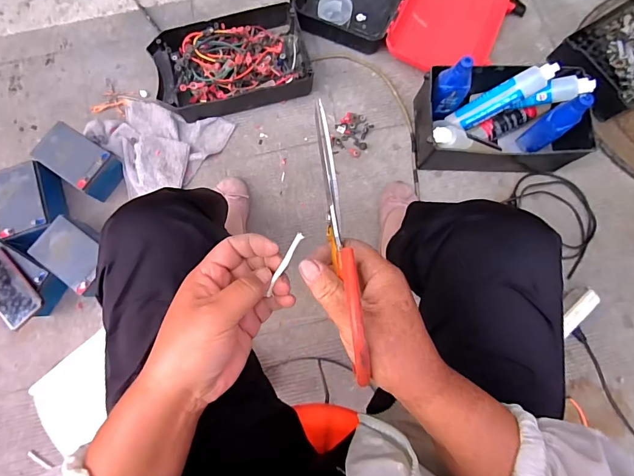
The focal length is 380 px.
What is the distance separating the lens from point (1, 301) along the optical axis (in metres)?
0.69

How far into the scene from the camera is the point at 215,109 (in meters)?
0.87

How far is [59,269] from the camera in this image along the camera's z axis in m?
0.74

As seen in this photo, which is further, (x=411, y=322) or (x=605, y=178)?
(x=605, y=178)

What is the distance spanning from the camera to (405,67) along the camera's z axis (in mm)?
940

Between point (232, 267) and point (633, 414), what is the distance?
2.946 ft

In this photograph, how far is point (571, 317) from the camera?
0.80m

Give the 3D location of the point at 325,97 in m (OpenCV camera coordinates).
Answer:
(0.017, -0.343, 0.907)

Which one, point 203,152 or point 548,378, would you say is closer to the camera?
point 548,378

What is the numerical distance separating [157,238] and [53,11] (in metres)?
0.98

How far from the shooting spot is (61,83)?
88.4 cm

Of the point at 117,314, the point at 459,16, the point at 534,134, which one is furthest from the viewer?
the point at 459,16

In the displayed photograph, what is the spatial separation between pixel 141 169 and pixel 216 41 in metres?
0.36

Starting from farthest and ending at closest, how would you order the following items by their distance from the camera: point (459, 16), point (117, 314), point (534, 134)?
point (459, 16) → point (534, 134) → point (117, 314)

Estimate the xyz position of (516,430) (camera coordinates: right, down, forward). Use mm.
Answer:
(131, 125, 278)

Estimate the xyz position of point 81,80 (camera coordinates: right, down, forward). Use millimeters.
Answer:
(-591, -395, 889)

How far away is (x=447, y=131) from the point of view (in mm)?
770

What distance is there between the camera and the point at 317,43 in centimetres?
94.8

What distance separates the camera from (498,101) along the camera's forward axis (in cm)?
81.8

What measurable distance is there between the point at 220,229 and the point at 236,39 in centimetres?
51.7

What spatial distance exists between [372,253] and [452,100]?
0.66 meters

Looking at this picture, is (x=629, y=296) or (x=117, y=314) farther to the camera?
(x=629, y=296)

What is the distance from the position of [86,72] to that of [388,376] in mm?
1021
